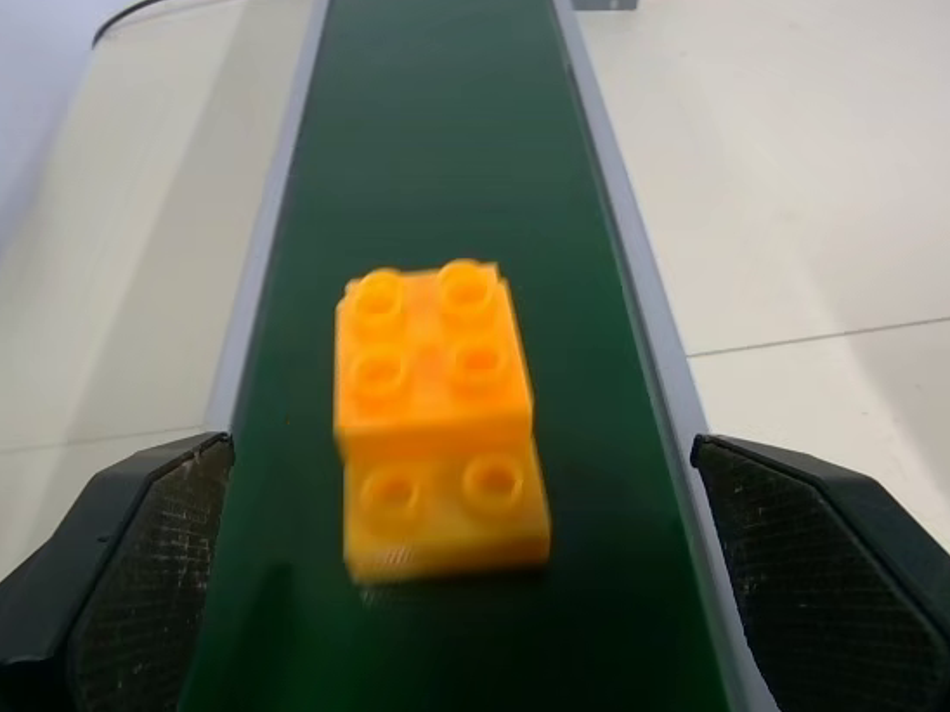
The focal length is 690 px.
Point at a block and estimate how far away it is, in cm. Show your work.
Pixel: (429, 354)
Endpoints: (335, 372), (520, 348)
Size in pixels = √((520 − 335)² + (372 − 348)²) = 187 px
Physical size ≈ 2.9 cm
Distance from the camera = focal length × physical size ÷ size in pixels = 690 × 2.9 ÷ 187 = 10.7 cm
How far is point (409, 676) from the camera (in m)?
0.091
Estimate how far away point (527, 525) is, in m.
0.097
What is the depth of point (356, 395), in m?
0.106
